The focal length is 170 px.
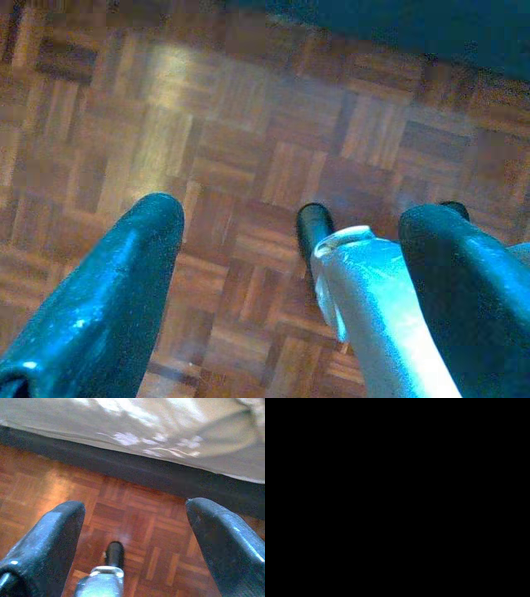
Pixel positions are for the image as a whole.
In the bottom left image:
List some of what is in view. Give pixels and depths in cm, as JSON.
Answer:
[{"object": "dark parquet floor", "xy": [136, 518], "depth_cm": 69.0}]

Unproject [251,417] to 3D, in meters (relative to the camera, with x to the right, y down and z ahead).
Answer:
(0.165, -0.110, 0.234)

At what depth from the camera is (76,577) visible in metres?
0.675

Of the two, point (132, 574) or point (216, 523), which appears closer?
point (216, 523)

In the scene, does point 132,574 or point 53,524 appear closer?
point 53,524

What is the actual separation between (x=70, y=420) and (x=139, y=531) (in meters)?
0.476

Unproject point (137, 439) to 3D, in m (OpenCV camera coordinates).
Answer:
(0.009, -0.120, 0.357)

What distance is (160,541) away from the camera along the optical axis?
0.677 metres

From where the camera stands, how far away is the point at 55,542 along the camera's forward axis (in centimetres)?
6.4

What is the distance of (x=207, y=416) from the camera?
0.835 feet

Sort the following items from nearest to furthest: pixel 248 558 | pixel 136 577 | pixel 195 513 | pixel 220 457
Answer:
pixel 248 558 → pixel 195 513 → pixel 220 457 → pixel 136 577

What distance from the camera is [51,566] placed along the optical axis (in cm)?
6.2

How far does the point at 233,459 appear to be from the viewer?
320 mm

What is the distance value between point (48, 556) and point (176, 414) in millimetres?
278

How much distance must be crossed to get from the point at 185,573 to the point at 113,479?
47.3 centimetres

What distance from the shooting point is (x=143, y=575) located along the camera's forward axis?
2.186 feet

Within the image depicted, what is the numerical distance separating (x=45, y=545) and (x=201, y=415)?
278 millimetres

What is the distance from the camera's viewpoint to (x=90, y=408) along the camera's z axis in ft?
1.020
